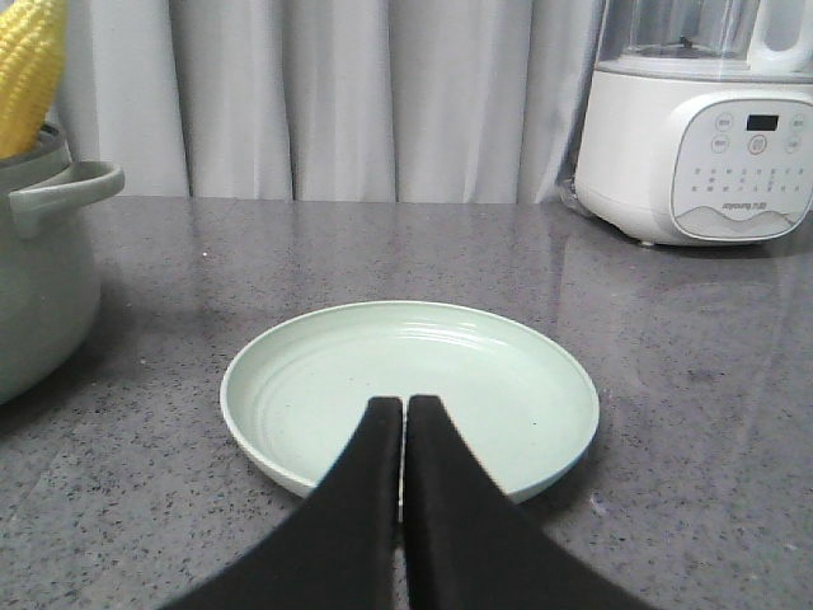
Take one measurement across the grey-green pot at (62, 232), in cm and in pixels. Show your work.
True size ≈ 13.1 cm
Edge pixels: (62, 134), (62, 362)
Size in pixels = 362 − 134 = 228 px
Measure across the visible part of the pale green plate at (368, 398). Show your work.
True size ≈ 19.3 cm
Edge pixels: (221, 394), (597, 405)
Size in pixels = √((597 − 221)² + (405 − 394)²) = 376 px
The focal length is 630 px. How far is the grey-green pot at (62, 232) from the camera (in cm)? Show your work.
Distance from the camera = focal length × true size / size in pixels = 630 × 13.1 / 228 = 36.2 cm
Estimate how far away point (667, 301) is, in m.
0.532
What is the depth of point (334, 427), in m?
0.337
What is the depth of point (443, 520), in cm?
7.7
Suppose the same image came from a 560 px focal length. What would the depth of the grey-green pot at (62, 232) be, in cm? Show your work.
Distance from the camera = focal length × true size / size in pixels = 560 × 13.1 / 228 = 32.2 cm
